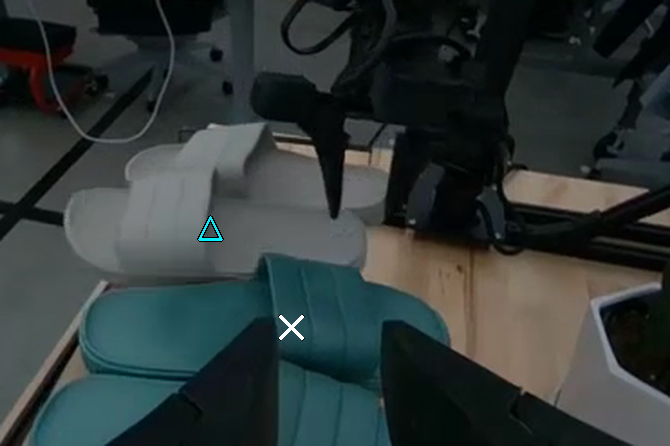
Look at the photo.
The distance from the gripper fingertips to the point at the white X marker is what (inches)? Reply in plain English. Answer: Distance is 10.8 inches.
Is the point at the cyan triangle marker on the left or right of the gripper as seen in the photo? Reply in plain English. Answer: Left, that's it.
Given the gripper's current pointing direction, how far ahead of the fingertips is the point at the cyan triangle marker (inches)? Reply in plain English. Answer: Around 14.3 inches to go.
